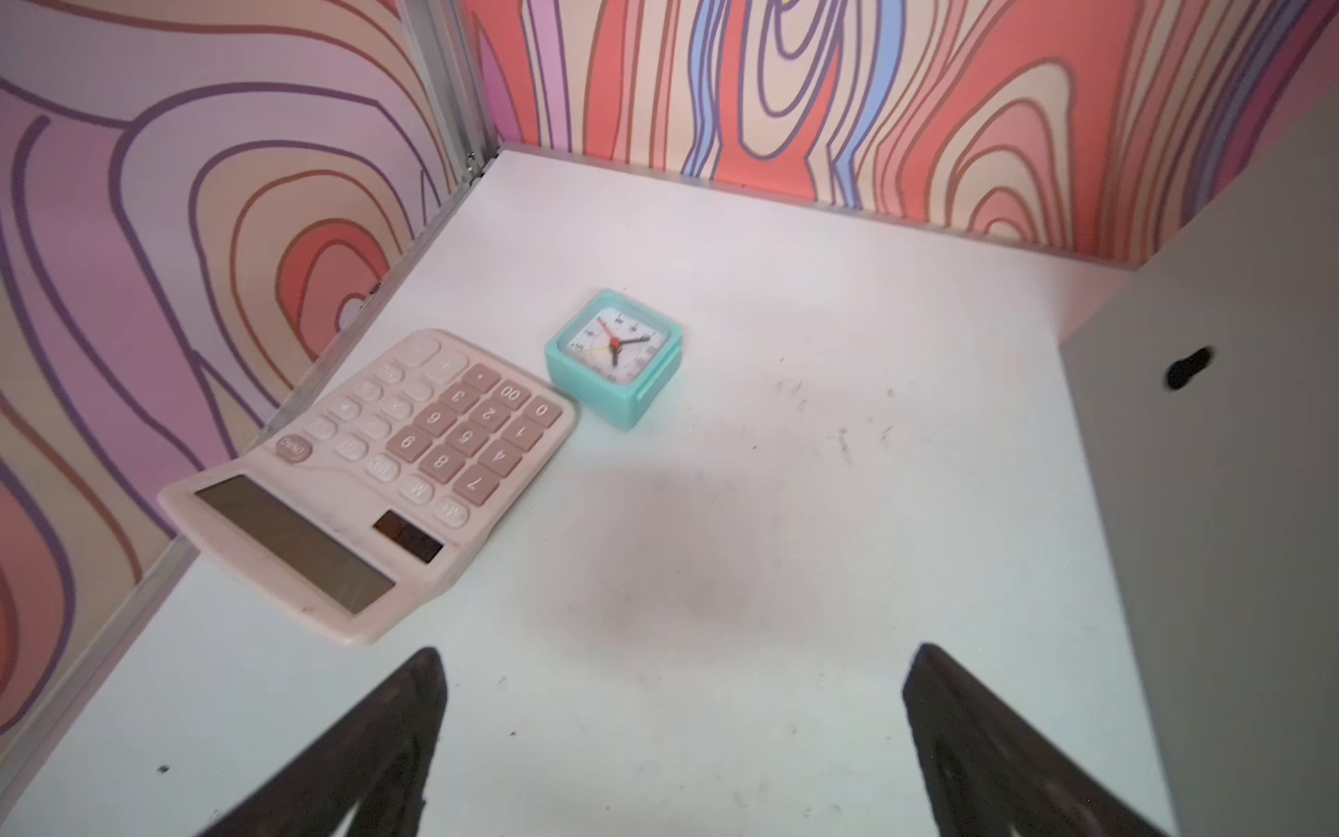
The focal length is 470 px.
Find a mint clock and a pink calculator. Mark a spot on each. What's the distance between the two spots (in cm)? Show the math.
Mint clock: pixel (616, 353), depth: about 26.9 cm
Pink calculator: pixel (351, 515), depth: about 21.1 cm
Offset in the image plane: about 13.6 cm
Depth offset = 26.9 - 21.1 = 5.8 cm
Straight-line distance = sqrt(offset in the image plane^2 + depth offset^2) = sqrt(13.6^2 + 5.8^2) = 14.8 cm
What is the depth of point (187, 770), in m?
0.186
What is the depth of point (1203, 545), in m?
0.201
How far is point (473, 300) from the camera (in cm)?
32.0
